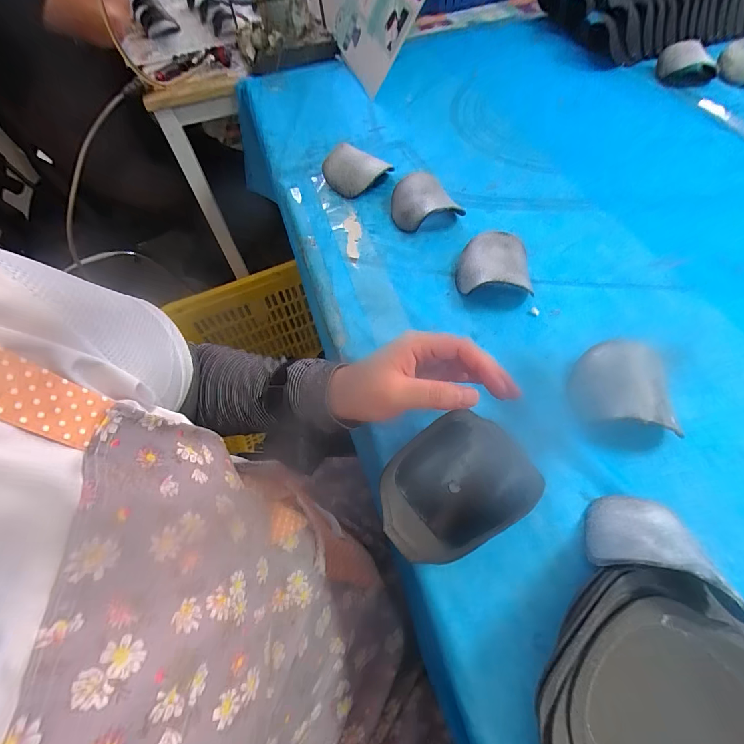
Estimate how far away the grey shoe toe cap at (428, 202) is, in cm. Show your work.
Endpoints: (397, 228), (461, 206)
True size ~ 9.4 cm
Size in the image = sqrt((461 - 397)**2 + (228 - 206)**2) = 68 px
Focal length ~ 380 px
Distance = focal length * true size / size in the image = 380 * 9.4 / 68 = 52.5 cm
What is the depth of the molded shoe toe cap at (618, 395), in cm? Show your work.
Endpoints: (568, 389), (668, 389)
True size ~ 9.5 cm
Size in the image = 668 - 568 = 100 px
Distance = focal length * true size / size in the image = 380 * 9.5 / 100 = 36.1 cm
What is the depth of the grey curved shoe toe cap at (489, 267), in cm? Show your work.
Endpoints: (455, 268), (528, 267)
True size ~ 8.8 cm
Size in the image = sqrt((528 - 455)**2 + (268 - 267)**2) = 73 px
Distance = focal length * true size / size in the image = 380 * 8.8 / 73 = 45.8 cm
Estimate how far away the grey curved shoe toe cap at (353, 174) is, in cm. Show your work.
Endpoints: (325, 158), (375, 185)
True size ~ 8.4 cm
Size in the image = sqrt((375 - 325)**2 + (185 - 158)**2) = 57 px
Distance = focal length * true size / size in the image = 380 * 8.4 / 57 = 56.0 cm
